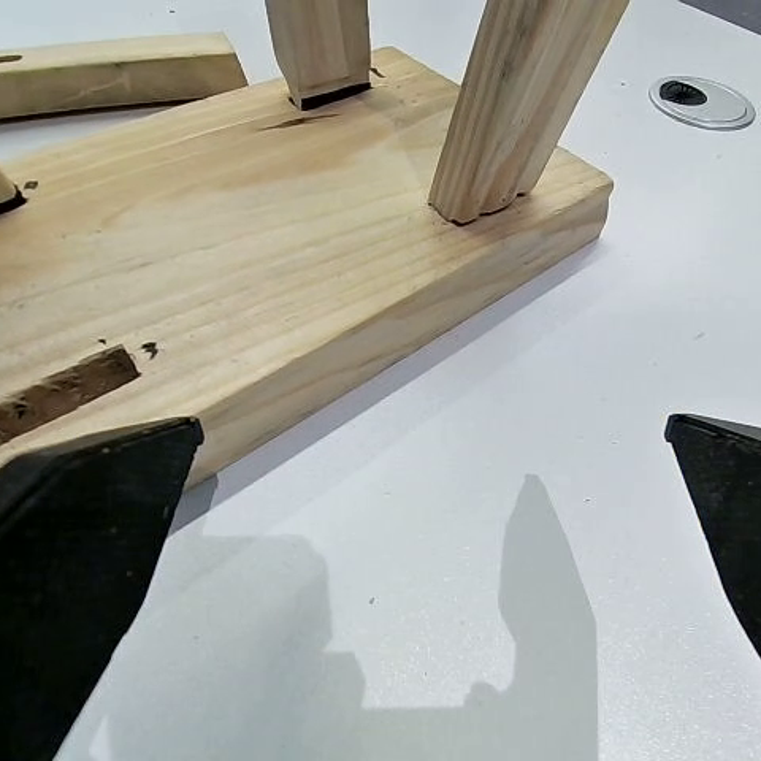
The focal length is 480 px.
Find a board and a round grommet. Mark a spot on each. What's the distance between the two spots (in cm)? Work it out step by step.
Board: at (241, 238), depth ~ 15.1 cm
Round grommet: at (696, 102), depth ~ 25.4 cm
Difference across the image ~ 22.7 cm
Depth difference = 25.4 - 15.1 = 10.3 cm
Straight-line distance = sqrt(difference across the image**2 + depth difference**2) = sqrt(22.7**2 + 10.3**2) = 24.9 cm
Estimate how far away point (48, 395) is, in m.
0.118
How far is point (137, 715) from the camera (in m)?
0.105
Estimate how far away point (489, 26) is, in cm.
12.2
